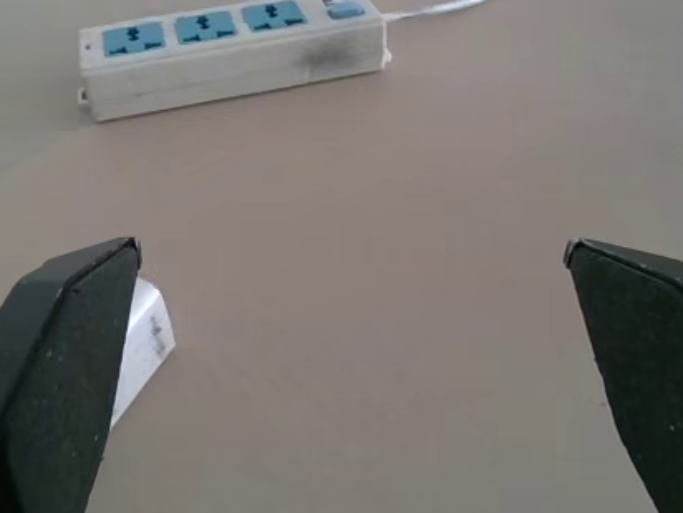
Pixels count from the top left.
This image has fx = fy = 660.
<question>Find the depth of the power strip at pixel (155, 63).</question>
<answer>approximately 35.3 cm</answer>
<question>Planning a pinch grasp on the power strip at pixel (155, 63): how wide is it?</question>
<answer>approximately 5.3 cm</answer>
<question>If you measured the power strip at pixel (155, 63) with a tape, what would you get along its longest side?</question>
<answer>approximately 17.0 cm</answer>
